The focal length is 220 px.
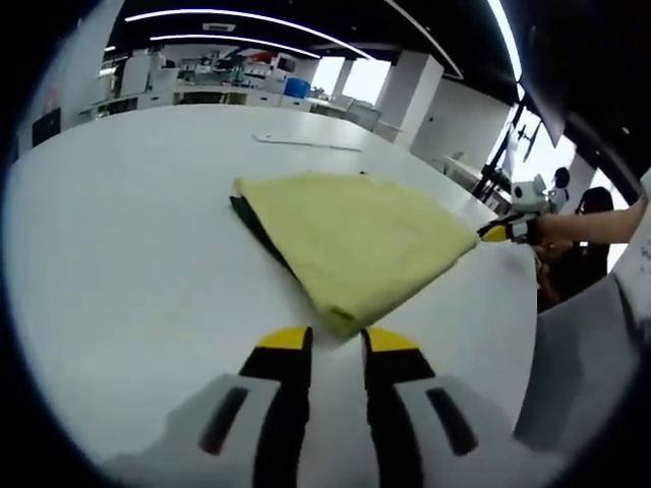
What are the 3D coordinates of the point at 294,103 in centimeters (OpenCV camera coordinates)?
(-46.2, -155.9, 209.7)

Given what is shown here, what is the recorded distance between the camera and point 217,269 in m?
0.142

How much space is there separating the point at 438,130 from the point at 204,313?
545.1cm

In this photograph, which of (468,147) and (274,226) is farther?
(468,147)

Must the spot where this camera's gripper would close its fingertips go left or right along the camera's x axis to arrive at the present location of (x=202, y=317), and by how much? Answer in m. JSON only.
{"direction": "left", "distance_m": 0.081}

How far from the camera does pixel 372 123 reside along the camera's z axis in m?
2.486

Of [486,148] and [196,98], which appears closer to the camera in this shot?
[196,98]

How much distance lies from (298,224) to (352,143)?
1.647 feet

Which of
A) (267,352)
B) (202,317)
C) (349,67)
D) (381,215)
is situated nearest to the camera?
(267,352)

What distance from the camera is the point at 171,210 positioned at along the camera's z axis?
0.168m

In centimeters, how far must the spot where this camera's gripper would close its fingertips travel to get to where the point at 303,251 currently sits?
7.0

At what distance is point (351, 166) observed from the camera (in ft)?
1.386

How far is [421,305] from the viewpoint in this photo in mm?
178

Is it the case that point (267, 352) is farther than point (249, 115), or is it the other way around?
point (249, 115)

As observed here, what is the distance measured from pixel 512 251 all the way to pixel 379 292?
46.4cm

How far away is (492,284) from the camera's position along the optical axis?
24.7 centimetres

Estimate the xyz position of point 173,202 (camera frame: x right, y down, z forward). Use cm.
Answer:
(-17.1, -3.7, 17.8)

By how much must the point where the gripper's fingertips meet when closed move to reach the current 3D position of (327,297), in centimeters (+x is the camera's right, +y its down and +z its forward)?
(-0.3, -0.9, 2.0)

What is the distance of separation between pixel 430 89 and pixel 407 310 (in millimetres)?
4992

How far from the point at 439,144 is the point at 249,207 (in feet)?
17.298

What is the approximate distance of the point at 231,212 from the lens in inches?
7.76

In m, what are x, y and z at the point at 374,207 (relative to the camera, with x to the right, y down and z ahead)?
(0.056, -0.041, 0.290)

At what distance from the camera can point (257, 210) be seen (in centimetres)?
20.0

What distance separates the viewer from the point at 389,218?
28.0 cm

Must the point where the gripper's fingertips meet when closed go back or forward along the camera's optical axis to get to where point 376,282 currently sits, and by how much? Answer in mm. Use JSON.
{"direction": "forward", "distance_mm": 52}

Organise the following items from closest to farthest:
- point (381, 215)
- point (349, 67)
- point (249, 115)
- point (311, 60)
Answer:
point (381, 215)
point (249, 115)
point (349, 67)
point (311, 60)

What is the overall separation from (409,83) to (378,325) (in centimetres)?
471.4
